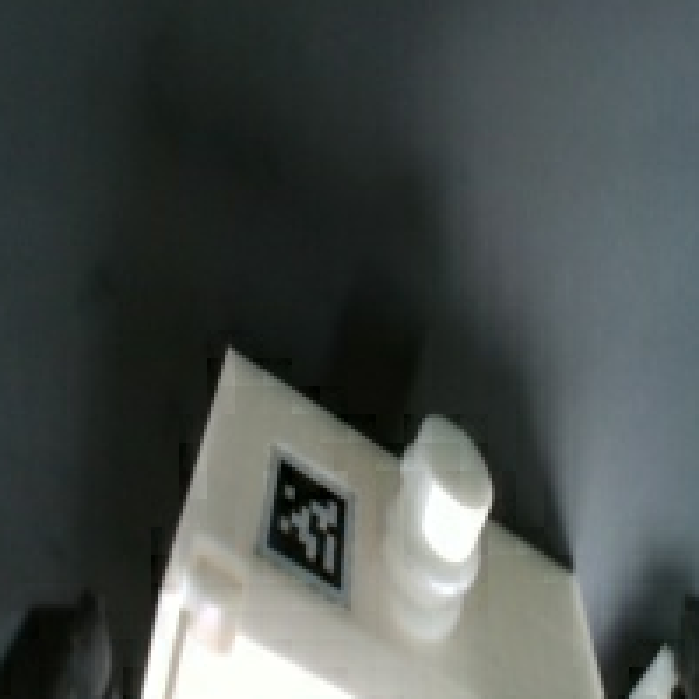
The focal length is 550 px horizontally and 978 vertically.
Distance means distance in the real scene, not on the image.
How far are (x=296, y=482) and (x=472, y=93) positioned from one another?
0.074m

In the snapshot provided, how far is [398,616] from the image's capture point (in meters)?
0.140

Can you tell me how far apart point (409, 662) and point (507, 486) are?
0.188 ft

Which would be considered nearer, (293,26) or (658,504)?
(293,26)

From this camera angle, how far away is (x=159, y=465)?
181 mm

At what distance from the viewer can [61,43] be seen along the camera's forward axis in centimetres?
14.5

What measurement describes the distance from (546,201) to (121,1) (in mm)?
114

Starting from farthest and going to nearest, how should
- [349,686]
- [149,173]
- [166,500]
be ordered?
[166,500] > [149,173] > [349,686]

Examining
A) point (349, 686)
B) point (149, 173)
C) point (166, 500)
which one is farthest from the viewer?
point (166, 500)

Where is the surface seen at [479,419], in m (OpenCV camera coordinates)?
(0.040, 0.012, 0.169)

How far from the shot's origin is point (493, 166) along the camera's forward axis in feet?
0.482

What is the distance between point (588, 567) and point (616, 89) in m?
0.090

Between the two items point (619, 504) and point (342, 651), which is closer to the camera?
point (342, 651)

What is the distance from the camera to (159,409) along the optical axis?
17.5cm

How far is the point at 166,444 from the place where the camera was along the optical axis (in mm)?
179

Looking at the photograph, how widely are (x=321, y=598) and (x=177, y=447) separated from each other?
68mm

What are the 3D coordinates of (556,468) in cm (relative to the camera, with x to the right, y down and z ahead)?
(6.5, 2.1, 17.3)

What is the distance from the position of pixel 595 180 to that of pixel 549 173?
0.012 metres

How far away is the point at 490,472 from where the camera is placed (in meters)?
0.175

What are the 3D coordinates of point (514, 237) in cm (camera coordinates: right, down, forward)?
(4.5, -1.7, 15.2)

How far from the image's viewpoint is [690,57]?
136 mm

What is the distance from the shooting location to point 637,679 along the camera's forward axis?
0.196m

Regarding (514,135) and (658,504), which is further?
(658,504)
